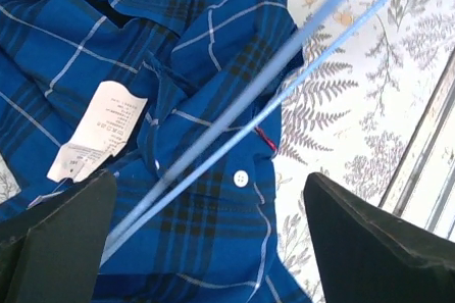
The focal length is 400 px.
from the fingertips, is the shirt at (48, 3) under 12 cm away
Write 1 for yes and 0 for no.
0
